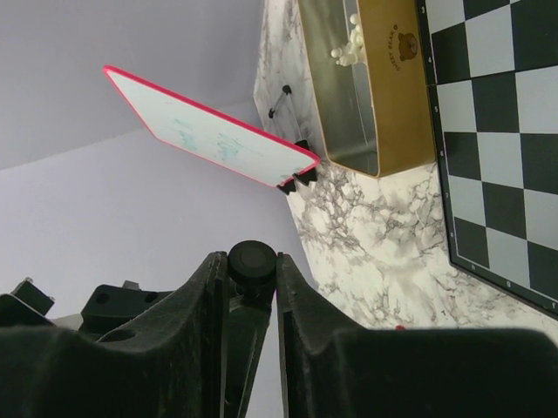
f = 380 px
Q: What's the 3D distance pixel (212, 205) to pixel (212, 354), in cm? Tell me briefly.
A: Taking depth into account, pixel (212, 205) and pixel (212, 354) are 82.0 cm apart.
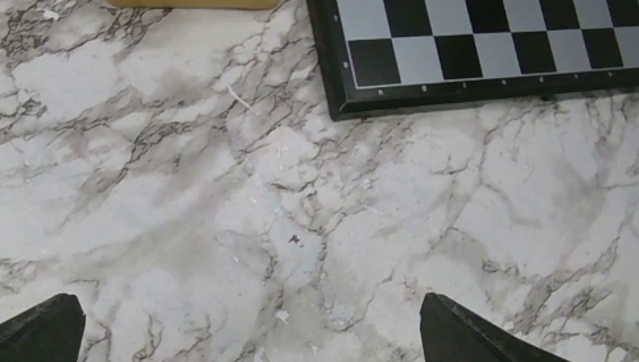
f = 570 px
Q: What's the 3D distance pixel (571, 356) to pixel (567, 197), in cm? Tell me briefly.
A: Taking depth into account, pixel (571, 356) and pixel (567, 197) are 11.2 cm apart.
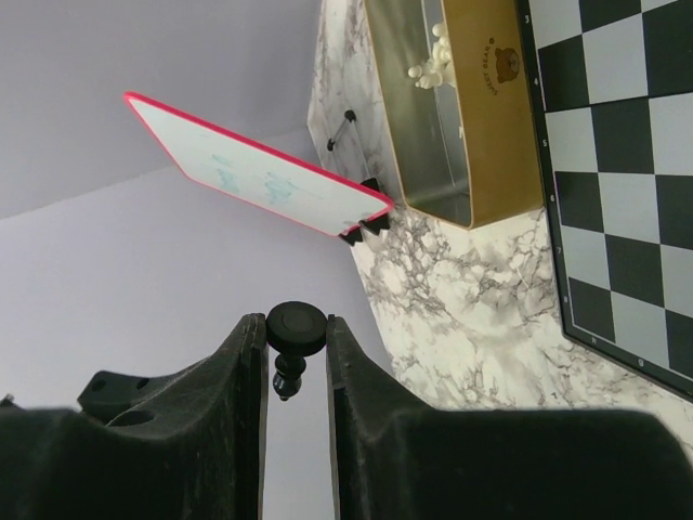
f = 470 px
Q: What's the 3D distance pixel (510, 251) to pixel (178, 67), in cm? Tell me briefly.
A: Taking depth into account, pixel (510, 251) and pixel (178, 67) are 52.5 cm apart.
